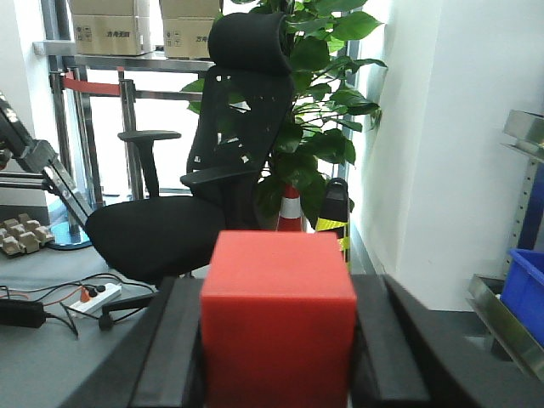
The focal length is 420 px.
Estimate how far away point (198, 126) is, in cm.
163.5
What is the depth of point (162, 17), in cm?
174.1
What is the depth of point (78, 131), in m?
2.353
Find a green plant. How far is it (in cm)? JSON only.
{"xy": [320, 25], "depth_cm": 148.2}
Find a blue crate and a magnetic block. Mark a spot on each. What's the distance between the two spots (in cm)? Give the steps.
Blue crate: pixel (522, 295), depth ≈ 115.2 cm
Magnetic block: pixel (278, 295), depth ≈ 8.0 cm
Difference in the image plane ≈ 73.6 cm
Depth difference = 115.2 - 8.0 = 107.2 cm
Distance = sqrt(difference in the image plane^2 + depth difference^2) = sqrt(73.6^2 + 107.2^2) = 130.0 cm
